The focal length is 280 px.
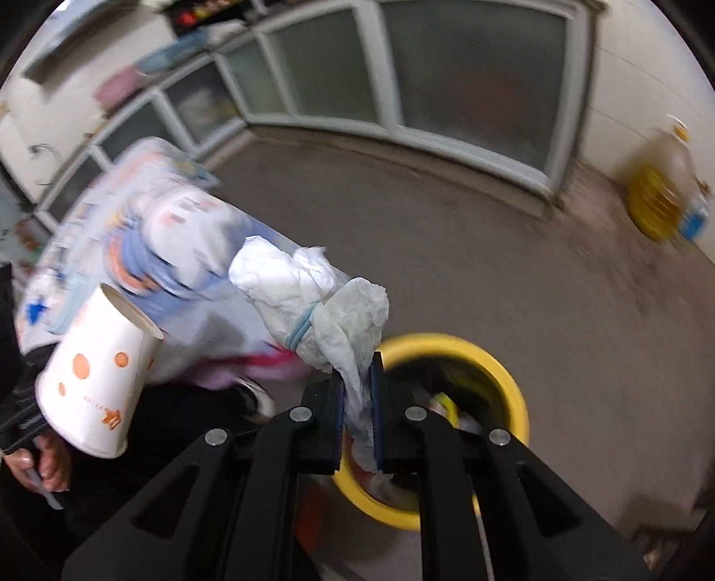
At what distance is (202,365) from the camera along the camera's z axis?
388 millimetres

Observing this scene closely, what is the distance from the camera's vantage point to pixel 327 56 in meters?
0.726

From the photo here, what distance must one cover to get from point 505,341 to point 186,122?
1.889 meters

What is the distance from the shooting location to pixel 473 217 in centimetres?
81.2

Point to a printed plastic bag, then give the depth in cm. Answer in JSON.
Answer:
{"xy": [148, 241], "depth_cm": 25.0}

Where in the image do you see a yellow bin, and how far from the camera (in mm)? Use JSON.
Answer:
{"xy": [511, 387], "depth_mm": 314}

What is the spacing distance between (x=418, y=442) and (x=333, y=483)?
2.039ft

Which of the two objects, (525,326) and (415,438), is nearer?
(415,438)

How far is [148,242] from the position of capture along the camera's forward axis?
0.250 m

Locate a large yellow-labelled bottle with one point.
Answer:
(662,187)

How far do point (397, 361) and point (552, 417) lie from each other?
456 millimetres

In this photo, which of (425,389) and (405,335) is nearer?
(425,389)

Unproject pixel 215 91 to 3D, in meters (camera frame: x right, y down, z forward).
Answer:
(-0.881, -1.228, 1.182)

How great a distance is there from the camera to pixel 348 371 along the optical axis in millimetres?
100

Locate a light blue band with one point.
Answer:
[300, 333]

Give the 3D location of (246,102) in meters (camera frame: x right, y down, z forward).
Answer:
(-0.696, -1.167, 1.303)

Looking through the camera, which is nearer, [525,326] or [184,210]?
[184,210]

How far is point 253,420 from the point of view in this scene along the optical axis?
59.6 centimetres

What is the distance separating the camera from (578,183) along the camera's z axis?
2.625ft

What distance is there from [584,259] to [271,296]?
3.036 feet

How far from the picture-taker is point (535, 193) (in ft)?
2.236

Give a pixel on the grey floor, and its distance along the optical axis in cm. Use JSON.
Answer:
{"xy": [492, 250], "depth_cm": 73.8}
